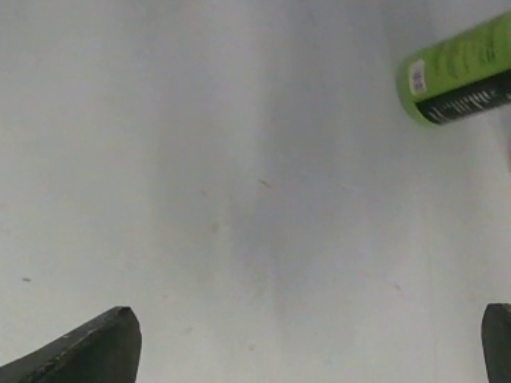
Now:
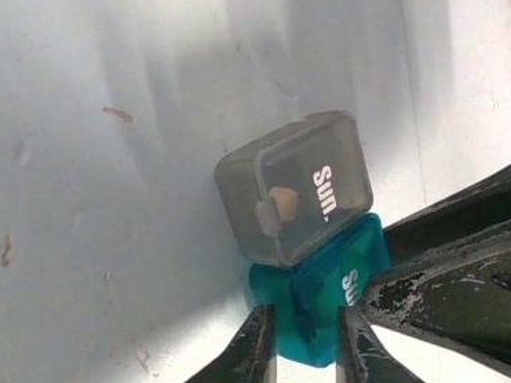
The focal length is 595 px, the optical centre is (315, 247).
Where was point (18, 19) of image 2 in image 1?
[234, 144]
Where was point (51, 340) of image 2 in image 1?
[225, 266]
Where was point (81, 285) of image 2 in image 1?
[240, 248]
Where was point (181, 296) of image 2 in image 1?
[280, 267]
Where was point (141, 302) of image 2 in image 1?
[262, 263]
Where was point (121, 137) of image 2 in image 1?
[264, 193]
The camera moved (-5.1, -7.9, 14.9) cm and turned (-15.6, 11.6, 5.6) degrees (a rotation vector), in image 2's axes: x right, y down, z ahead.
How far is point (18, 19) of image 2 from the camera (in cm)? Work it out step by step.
Match in image 1: (234, 144)
Lens distortion: small
Corrected for the turn = (234, 144) rotated by (15.6, -11.6, -5.6) degrees = (72, -31)
Disparity in x = 72 - 18 = 54 px
Pixels from centre = 72 - 315 = -243 px
Depth = (focal length * move right - pixels from centre * move ahead) / disparity = (595 * (-5.1) - (-243) * 14.9) / 54 = (-3034.5 - (-3620.7)) / 54 = 586.2 / 54 = 10.9 cm
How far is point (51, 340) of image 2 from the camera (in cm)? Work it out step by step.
Match in image 1: (225, 266)
Lens distortion: small
Corrected for the turn = (225, 266) rotated by (15.6, -11.6, -5.6) degrees = (85, 113)
Disparity in y = 113 - 340 = -227 px
Pixels from centre = 113 - 247 = -134 px
Depth = (focal length * move down - pixels from centre * move ahead) / disparity = (595 * (-7.9) - (-134) * 14.9) / (-227) = (-4700.5 - (-1996.6)) / (-227) = -2703.9 / (-227) = 11.9 cm
